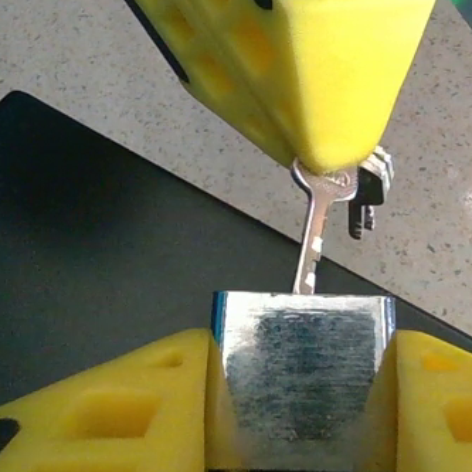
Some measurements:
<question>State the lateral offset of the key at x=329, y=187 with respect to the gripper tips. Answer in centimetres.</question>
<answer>Right 0.5cm</answer>
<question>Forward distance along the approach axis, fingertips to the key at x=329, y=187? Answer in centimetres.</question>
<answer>2.7cm</answer>
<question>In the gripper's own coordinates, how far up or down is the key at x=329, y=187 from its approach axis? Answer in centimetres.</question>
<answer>Up 2.0cm</answer>
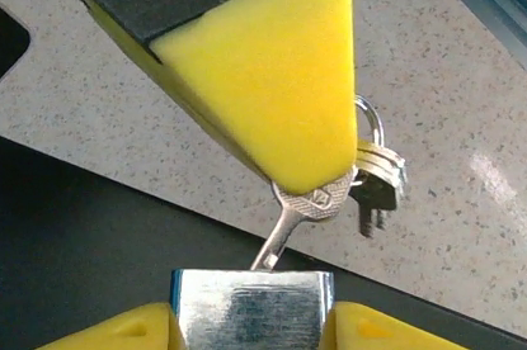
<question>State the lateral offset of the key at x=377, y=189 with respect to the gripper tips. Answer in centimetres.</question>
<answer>Right 2.4cm</answer>
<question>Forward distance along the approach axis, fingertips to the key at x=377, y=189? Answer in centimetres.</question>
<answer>1.6cm</answer>
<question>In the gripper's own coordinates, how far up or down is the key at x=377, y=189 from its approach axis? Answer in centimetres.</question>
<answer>Up 2.2cm</answer>
